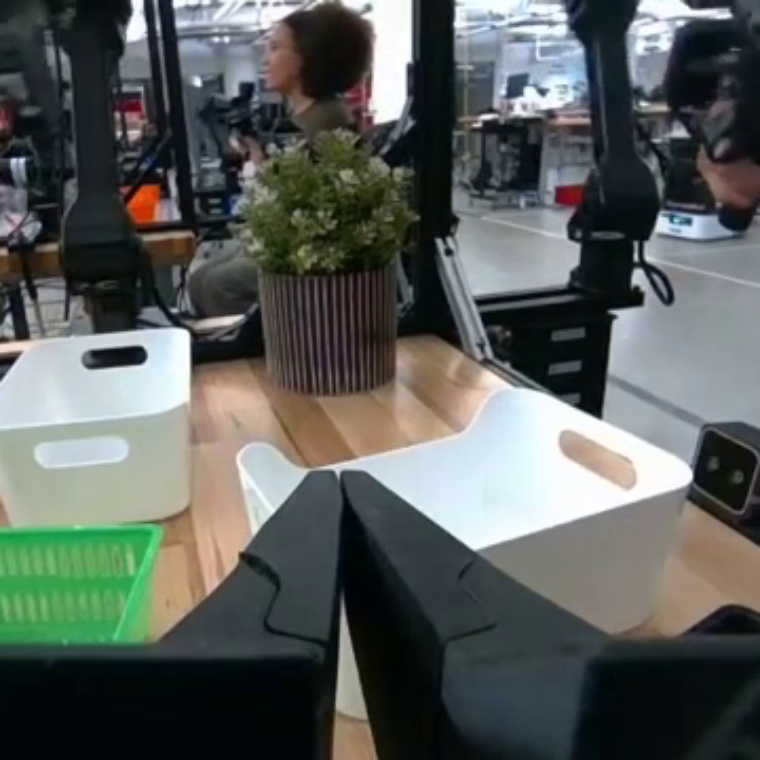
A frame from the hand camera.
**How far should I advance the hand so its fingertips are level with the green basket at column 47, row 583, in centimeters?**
Around 21.8 centimeters to go.

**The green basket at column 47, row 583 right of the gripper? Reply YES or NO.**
NO

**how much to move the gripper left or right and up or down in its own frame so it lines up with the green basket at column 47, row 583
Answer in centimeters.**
The gripper should go 14.1 centimeters left and 17.5 centimeters down.

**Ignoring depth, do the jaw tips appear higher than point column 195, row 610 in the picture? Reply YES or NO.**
YES.

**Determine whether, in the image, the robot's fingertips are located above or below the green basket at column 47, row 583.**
In the image, the robot's fingertips are above the green basket at column 47, row 583.

